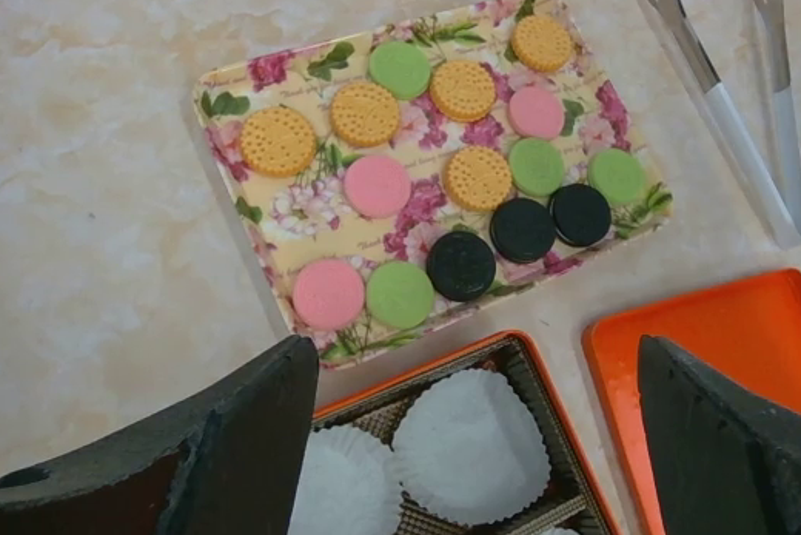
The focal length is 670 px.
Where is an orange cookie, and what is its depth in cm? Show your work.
Location: (279, 147)
Edge pixels: (241, 141), (315, 141)
Span in the image = 315 - 241 = 74 px
Real span ≈ 4.6 cm
Depth = focal length × real span / span in the image = 670 × 4.6 / 74 = 41.6 cm
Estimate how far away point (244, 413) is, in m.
0.10
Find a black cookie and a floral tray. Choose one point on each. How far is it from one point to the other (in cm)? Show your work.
Black cookie: pixel (461, 259), depth ≈ 43.9 cm
Floral tray: pixel (302, 224), depth ≈ 42.9 cm
Gap in the image plane ≈ 10.4 cm
Depth gap = 43.9 - 42.9 = 1.0 cm
Distance = √(gap in the image plane² + depth gap²) = √(10.4² + 1.0²) = 10.4 cm
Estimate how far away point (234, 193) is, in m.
0.41
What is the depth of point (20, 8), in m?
0.42
